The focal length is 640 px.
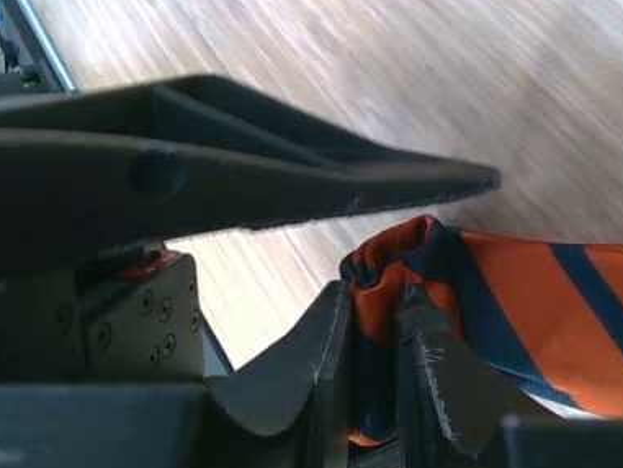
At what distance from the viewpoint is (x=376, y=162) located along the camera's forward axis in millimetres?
141

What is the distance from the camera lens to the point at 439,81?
16.1 cm

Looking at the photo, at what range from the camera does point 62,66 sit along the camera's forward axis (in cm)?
43.3

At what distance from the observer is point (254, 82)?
23.8cm

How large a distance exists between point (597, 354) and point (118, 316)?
104 millimetres

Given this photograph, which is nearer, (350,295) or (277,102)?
(350,295)

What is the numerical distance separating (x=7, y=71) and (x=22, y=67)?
40 mm

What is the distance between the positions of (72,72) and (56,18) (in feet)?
0.124

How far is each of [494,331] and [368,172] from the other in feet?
0.174

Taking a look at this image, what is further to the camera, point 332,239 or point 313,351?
point 332,239

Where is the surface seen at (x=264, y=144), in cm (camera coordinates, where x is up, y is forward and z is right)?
(1.9, 13.8, -1.0)

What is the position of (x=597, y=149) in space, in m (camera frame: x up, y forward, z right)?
(0.018, 0.128, 0.060)

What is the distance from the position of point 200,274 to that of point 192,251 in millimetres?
12

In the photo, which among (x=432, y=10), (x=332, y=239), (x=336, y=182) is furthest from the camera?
(x=332, y=239)

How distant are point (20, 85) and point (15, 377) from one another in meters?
0.374

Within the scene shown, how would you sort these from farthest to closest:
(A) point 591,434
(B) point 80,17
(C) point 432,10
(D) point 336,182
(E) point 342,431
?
(B) point 80,17 > (C) point 432,10 > (D) point 336,182 > (E) point 342,431 > (A) point 591,434

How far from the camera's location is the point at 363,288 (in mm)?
135

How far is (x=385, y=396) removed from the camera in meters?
0.125

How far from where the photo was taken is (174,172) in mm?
110

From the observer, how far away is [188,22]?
27.1cm

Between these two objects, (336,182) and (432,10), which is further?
(432,10)

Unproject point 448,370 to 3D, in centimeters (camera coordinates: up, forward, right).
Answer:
(-1.9, 9.0, 2.0)

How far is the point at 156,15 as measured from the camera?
29.8 centimetres
